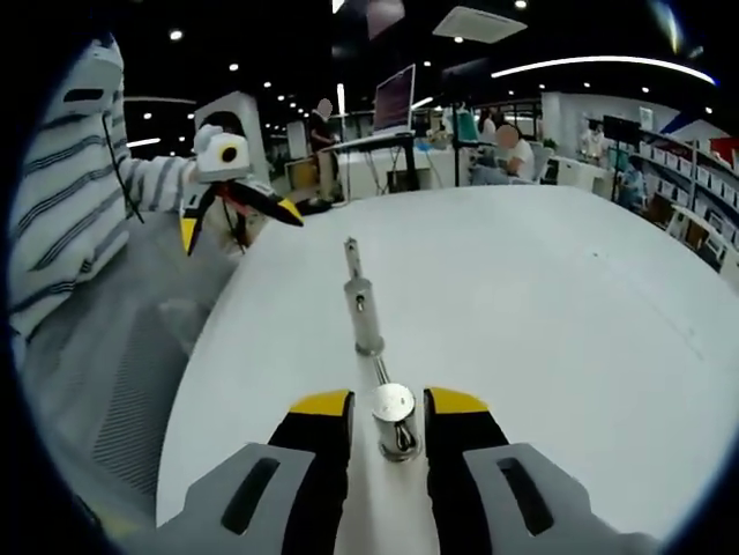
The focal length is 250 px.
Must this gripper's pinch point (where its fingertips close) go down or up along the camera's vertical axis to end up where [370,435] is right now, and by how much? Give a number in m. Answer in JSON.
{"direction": "down", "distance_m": 0.038}

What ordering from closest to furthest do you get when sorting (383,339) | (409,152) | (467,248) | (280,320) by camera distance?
(383,339) → (280,320) → (467,248) → (409,152)

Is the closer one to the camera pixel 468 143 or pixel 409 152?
pixel 409 152

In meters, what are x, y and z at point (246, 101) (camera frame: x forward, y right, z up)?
(3.047, -2.480, 3.333)

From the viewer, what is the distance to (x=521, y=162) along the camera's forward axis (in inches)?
67.03

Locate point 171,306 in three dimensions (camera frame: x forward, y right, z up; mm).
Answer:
(230, -273, -31)

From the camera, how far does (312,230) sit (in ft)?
1.58

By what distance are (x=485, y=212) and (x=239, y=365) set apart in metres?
0.51

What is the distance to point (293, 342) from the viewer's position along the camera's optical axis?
8.62 inches

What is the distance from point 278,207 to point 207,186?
11.0 centimetres

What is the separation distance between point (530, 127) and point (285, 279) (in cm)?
600.0

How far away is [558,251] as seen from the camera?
1.019ft

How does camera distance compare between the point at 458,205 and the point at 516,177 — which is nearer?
the point at 458,205

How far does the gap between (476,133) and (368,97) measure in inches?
161.62

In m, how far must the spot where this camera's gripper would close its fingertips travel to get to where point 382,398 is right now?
0.03

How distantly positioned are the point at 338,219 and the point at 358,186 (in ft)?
5.51

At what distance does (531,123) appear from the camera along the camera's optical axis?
3.80 m

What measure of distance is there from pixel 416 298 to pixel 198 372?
24.7 centimetres

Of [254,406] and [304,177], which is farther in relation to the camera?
[304,177]

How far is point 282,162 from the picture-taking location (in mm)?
4665

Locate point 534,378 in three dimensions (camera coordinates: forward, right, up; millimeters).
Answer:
(153, 118, -74)

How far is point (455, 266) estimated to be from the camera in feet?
1.00

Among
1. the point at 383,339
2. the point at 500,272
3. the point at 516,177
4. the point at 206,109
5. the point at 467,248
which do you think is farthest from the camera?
the point at 206,109

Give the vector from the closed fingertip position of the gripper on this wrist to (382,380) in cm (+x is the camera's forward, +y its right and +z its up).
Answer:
(4.8, -0.3, -1.2)

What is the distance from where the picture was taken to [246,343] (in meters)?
0.22

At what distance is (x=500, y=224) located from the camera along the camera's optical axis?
0.41m

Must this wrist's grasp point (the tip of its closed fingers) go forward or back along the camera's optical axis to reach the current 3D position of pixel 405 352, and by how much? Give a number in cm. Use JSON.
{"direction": "forward", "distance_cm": 7.2}
